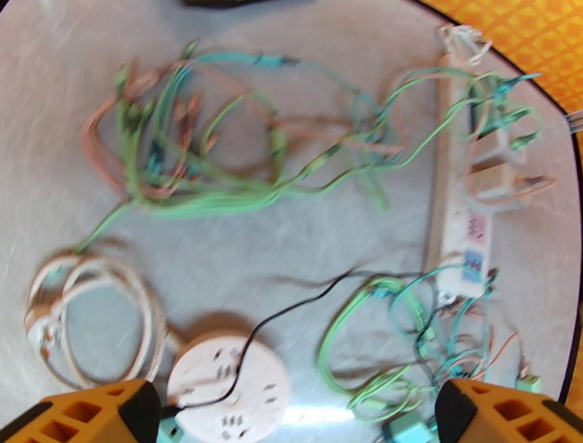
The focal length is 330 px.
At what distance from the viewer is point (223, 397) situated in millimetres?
222

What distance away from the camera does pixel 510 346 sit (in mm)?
358

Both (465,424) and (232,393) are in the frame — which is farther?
(232,393)

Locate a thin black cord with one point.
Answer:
(291,306)

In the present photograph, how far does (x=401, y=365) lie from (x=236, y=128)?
0.942 ft

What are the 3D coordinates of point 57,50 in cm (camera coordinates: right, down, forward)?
(-25.3, -19.0, 23.6)

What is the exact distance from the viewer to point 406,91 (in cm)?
34.5

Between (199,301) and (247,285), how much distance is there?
43 millimetres

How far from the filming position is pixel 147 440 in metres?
0.074

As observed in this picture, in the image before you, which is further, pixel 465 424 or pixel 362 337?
pixel 362 337

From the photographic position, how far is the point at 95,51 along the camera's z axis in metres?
0.249

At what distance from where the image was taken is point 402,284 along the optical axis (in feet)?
1.021

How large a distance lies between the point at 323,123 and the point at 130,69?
201 millimetres

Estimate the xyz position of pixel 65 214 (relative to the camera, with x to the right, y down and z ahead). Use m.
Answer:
(-0.196, -0.009, 0.230)

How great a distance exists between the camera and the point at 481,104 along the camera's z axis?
308mm

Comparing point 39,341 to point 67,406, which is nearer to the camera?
point 67,406

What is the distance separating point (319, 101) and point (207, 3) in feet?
0.510

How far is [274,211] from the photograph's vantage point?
0.931 ft
